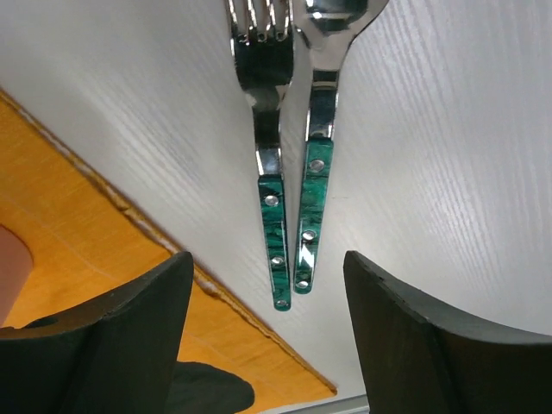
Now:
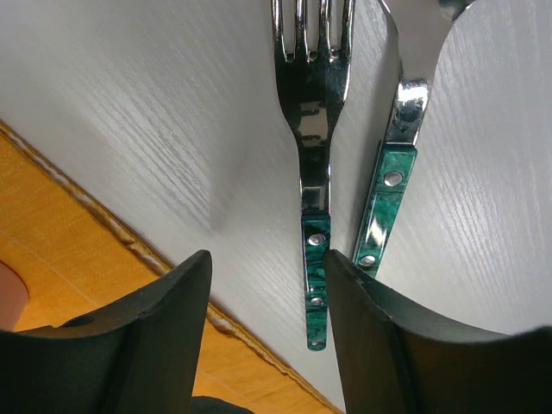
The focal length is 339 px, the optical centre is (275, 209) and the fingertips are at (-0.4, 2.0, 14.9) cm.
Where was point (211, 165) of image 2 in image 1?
[193, 137]
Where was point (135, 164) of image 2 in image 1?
[128, 136]
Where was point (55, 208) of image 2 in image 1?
[59, 177]
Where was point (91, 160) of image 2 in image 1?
[90, 133]
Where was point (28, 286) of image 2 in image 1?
[33, 254]
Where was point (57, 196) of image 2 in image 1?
[60, 166]
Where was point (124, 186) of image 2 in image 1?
[119, 157]
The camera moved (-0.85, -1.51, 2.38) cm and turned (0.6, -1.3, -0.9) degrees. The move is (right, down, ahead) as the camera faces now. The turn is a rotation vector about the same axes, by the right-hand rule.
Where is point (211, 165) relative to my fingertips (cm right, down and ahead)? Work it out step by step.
In image 1: (193, 137)
Lens distortion: small
Corrected for the turn = (193, 137) rotated by (-0.6, 1.3, 0.9) degrees = (202, 140)
Shift in y = 140 - 165 = -25 px
Pixels from centre = 140 - 209 = -69 px
Depth = (focal length * move down - pixels from centre * move ahead) / shift = (339 * (-1.51) - (-69) * 2.38) / (-25) = (-511.89 - (-164.22)) / (-25) = -347.67 / (-25) = 13.9 cm
Right of the camera = (x - centre x) * depth / focal length = (211 - 275) * 13.9 / 339 = -2.6 cm
Down from the camera = (y - centre y) * depth / focal length = (165 - 209) * 13.9 / 339 = -1.8 cm
Offset = (right, down, depth) - fingertips = (-2.6, -1.8, 13.9) - (-0.4, 2.0, 14.9) = (-2.2, -3.8, -1.0) cm
Between the fingers? no
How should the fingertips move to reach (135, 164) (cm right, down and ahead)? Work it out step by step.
In image 1: (128, 136)
Lens distortion: small
Corrected for the turn = (128, 136) rotated by (-0.6, 1.3, 0.9) degrees = (138, 138)
Shift in y = 138 - 164 = -26 px
Pixels from centre = 138 - 209 = -71 px
Depth = (focal length * move down - pixels from centre * move ahead) / shift = (339 * (-1.51) - (-71) * 2.38) / (-26) = (-511.89 - (-168.98)) / (-26) = -342.91 / (-26) = 13.2 cm
Right of the camera = (x - centre x) * depth / focal length = (135 - 275) * 13.2 / 339 = -5.5 cm
Down from the camera = (y - centre y) * depth / focal length = (164 - 209) * 13.2 / 339 = -1.8 cm
Offset = (right, down, depth) - fingertips = (-5.5, -1.8, 13.2) - (-0.4, 2.0, 14.9) = (-5.1, -3.8, -1.7) cm
Between the fingers? no
